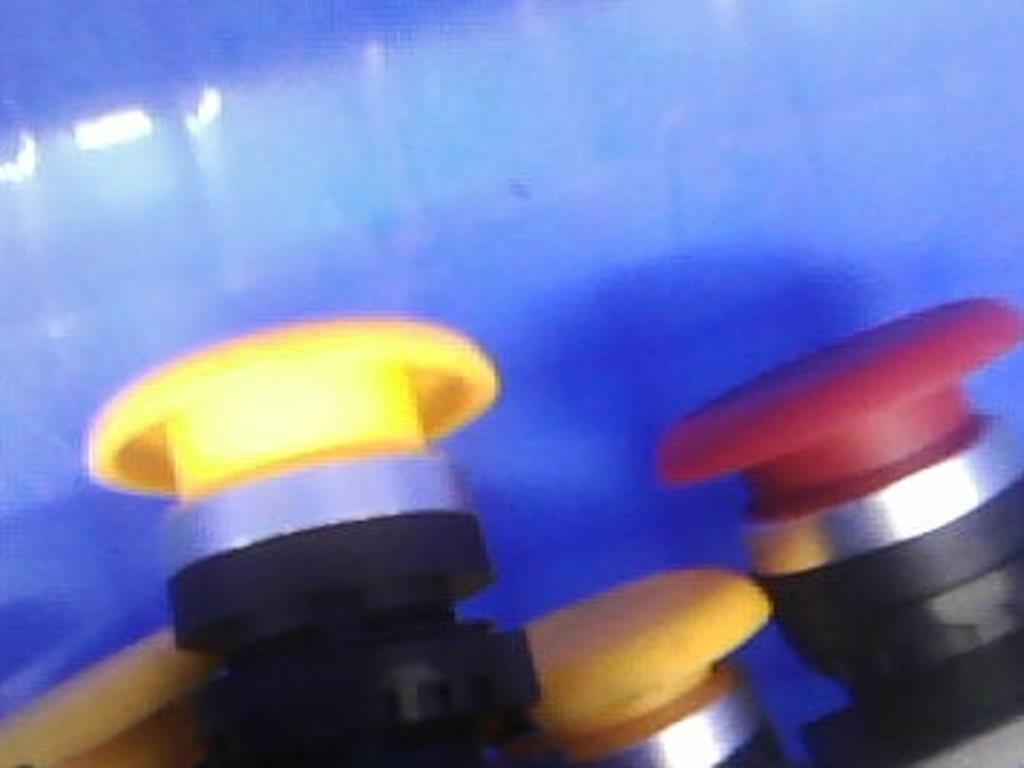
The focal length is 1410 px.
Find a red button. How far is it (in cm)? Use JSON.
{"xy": [864, 412], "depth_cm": 13.2}
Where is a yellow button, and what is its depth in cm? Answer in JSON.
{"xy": [289, 398], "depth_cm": 12.1}
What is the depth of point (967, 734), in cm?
13.8
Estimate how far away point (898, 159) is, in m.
0.162
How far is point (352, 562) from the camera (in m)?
0.119
